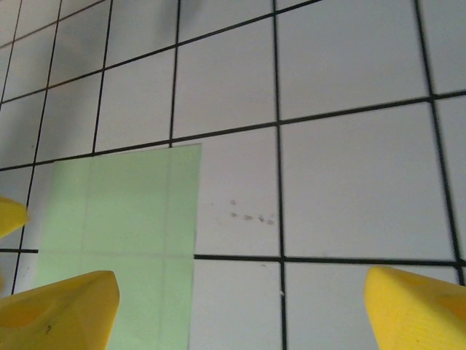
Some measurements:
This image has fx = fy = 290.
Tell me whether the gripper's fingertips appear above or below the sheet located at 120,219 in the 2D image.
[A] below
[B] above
[A] below
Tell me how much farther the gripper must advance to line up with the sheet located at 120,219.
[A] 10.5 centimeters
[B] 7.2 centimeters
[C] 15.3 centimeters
[C] 15.3 centimeters
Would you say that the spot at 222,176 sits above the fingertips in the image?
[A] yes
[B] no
[A] yes
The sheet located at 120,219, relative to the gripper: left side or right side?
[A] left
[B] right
[A] left
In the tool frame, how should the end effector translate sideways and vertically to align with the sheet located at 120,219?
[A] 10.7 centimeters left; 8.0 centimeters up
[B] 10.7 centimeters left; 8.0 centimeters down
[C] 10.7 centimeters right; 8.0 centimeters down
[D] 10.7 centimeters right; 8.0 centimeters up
[B] 10.7 centimeters left; 8.0 centimeters down
